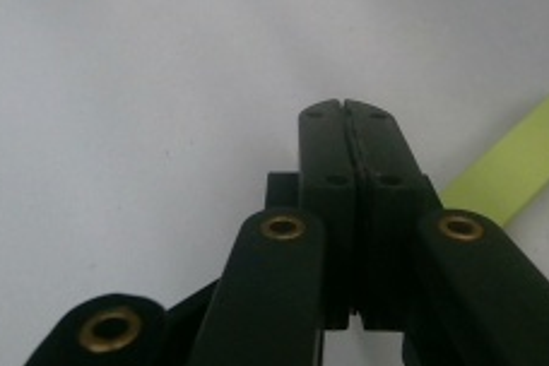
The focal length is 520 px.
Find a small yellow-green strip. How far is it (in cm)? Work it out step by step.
Pixel: (494, 189)
Edges: (502, 140), (546, 184)
Size in pixels = √((546 - 502)² + (184 - 140)²) = 62 px
Actual size ≈ 1.3 cm
Distance = focal length · actual size / size in pixels = 520 · 1.3 / 62 = 10.9 cm
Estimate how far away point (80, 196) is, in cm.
12.2
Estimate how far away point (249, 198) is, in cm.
12.0
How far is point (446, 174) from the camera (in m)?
0.118
